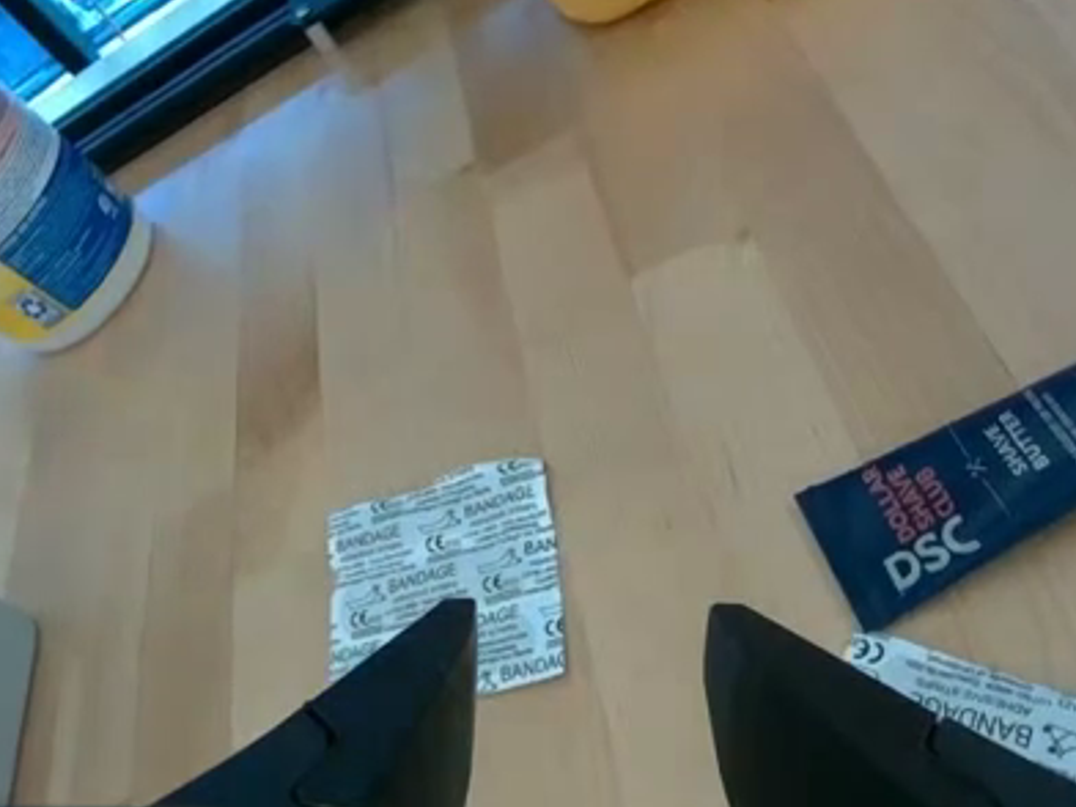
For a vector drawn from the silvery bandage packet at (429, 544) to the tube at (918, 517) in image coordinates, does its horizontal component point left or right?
right
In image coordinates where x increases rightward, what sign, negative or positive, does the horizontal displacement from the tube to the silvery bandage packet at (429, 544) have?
negative
